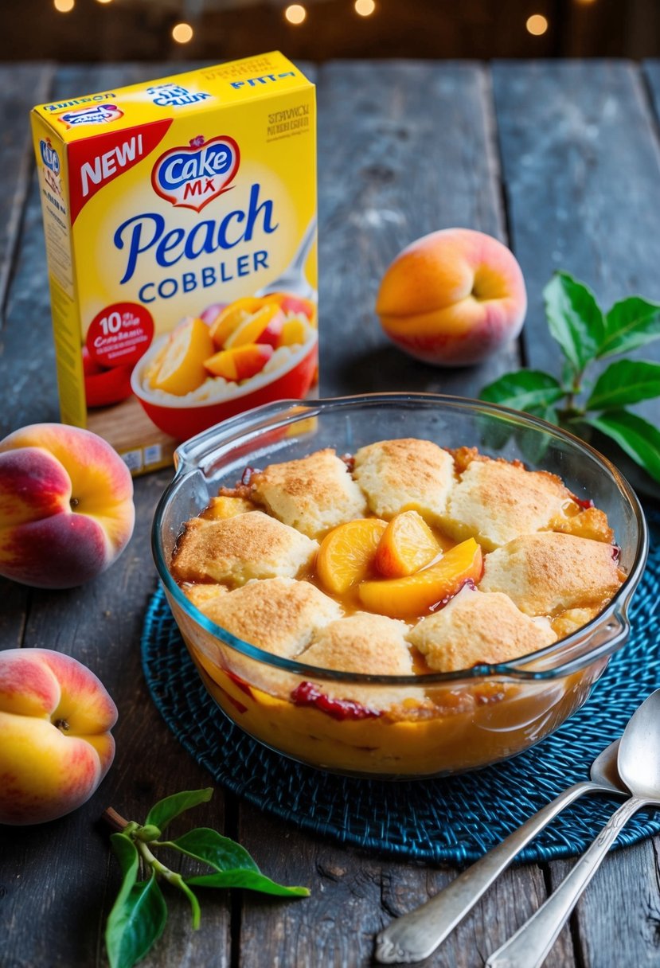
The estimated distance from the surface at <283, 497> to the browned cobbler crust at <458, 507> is 83mm.
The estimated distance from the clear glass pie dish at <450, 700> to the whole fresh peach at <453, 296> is 327mm.
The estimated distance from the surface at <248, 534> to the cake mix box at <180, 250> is 172mm.
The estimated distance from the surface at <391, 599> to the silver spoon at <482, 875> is 128mm.
